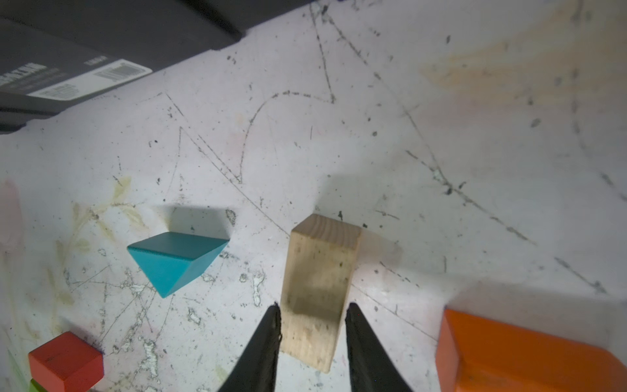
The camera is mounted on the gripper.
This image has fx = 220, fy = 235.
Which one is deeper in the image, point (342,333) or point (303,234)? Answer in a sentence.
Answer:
Point (342,333) is the more distant one.
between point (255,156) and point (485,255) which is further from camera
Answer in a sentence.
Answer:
The farther one is point (255,156).
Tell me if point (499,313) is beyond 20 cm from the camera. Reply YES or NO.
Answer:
NO
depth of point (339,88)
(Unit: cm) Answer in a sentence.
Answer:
Point (339,88) sits about 11.0 cm away.
